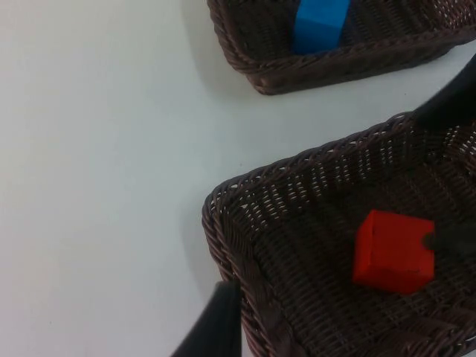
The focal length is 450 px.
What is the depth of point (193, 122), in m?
0.494
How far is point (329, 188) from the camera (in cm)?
42.8
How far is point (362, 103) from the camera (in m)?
0.505
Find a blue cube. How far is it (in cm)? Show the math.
Pixel: (320, 24)
Opposite edges: (294, 27), (343, 27)
Apparent size = 343 - 294 = 49 px
Physical size ~ 5.1 cm
Distance = focal length * physical size / apparent size = 450 * 5.1 / 49 = 46.8 cm
